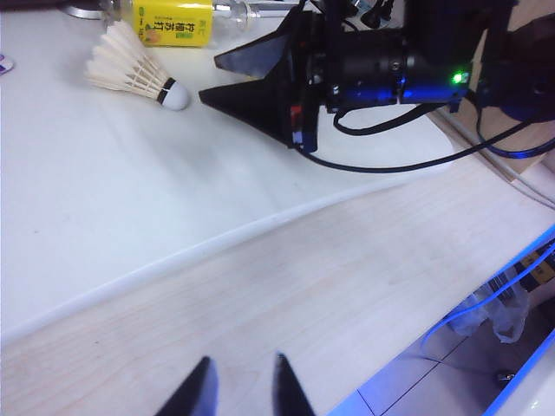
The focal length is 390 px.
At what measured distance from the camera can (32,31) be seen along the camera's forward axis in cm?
38.7

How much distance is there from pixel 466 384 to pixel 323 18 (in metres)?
1.292

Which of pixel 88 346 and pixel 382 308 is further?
pixel 382 308

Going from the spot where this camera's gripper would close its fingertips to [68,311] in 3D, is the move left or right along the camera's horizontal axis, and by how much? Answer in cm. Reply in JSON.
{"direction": "left", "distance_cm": 13.1}

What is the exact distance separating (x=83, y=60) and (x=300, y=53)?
22.6 cm

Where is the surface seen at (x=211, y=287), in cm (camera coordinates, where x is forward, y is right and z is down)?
(35.4, -6.6, 7.0)

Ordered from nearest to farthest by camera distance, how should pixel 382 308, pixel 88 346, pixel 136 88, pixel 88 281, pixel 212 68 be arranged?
1. pixel 88 281
2. pixel 88 346
3. pixel 136 88
4. pixel 382 308
5. pixel 212 68

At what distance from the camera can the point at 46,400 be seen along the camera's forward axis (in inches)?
10.49

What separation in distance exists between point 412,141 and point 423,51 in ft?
0.746

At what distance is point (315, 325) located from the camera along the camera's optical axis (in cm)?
36.6

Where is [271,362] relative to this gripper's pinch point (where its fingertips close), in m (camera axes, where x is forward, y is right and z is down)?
(0.238, -0.002, 0.092)

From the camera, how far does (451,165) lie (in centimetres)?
58.7

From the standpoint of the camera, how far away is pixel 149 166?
338 mm

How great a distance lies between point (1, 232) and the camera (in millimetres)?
265

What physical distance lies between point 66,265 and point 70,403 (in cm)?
9.5

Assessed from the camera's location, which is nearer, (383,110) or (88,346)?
(88,346)

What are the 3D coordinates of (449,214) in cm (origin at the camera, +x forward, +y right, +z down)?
(52.0, 21.7, 0.7)

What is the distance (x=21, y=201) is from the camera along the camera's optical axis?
0.283 metres

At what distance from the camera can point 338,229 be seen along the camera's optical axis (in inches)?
17.47

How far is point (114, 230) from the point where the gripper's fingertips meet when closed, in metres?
0.232

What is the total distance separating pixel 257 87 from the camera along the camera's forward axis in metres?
0.304

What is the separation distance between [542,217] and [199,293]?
1.690ft

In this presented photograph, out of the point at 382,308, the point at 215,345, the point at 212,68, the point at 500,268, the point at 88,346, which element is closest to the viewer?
the point at 88,346

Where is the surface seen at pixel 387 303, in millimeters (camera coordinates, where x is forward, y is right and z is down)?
(406, 105, 97)

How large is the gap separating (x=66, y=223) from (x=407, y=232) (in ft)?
1.179

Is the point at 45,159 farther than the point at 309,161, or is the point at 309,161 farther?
the point at 309,161

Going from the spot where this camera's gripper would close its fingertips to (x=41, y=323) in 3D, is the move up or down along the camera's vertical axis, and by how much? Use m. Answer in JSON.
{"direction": "down", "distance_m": 0.034}
